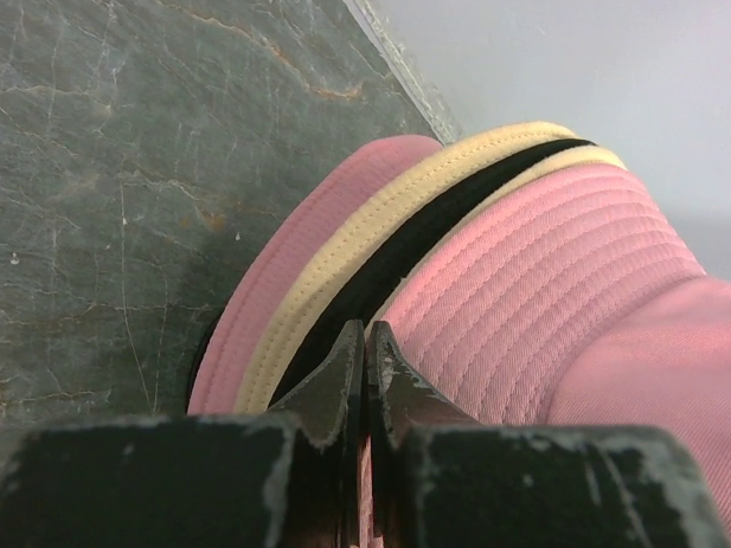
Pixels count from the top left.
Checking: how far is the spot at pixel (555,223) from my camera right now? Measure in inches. The depth is 6.7 inches.
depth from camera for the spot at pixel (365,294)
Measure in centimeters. The spot at pixel (365,294) sits about 15.2 centimeters away.
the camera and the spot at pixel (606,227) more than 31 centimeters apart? No.
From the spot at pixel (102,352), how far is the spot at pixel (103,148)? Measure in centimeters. Roughly 10.5 centimeters.
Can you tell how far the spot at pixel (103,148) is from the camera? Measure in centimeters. The camera is 24.0 centimeters from the spot at pixel (103,148).
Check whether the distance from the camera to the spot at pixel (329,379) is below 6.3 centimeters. No.
